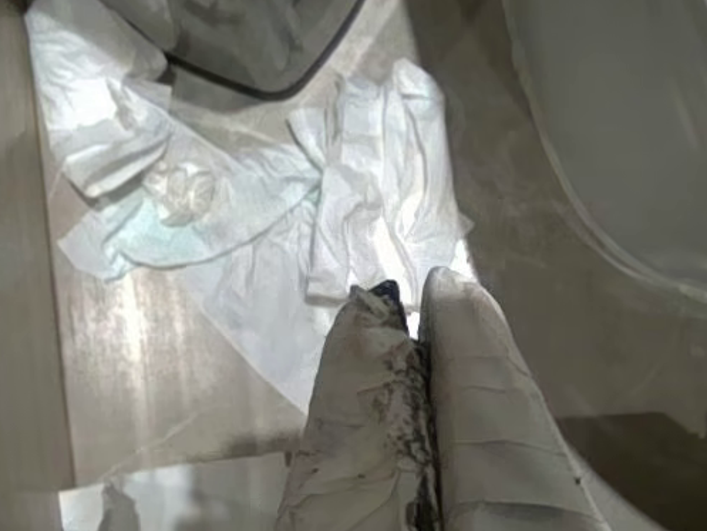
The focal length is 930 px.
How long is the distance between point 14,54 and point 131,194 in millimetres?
118

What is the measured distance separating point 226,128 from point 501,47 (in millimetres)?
193

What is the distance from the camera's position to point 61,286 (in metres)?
0.609

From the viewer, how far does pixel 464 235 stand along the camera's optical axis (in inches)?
24.35

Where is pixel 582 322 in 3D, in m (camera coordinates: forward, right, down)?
(0.606, 0.149, 0.038)

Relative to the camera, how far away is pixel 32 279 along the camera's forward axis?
1.885ft

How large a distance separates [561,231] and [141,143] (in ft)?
0.921

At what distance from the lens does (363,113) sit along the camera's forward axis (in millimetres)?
628

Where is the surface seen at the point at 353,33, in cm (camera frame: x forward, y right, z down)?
(64.4, -0.1, -15.5)

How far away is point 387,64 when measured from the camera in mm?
640

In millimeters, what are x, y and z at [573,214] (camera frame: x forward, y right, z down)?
(624, 146, -32)

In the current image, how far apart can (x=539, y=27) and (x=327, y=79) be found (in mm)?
141

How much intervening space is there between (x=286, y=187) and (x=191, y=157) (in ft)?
0.214

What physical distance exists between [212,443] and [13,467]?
0.439 ft

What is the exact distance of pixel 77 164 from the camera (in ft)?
1.989

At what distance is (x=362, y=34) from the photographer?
644 millimetres

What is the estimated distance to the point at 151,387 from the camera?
599 mm

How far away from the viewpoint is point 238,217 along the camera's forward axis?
0.610 metres
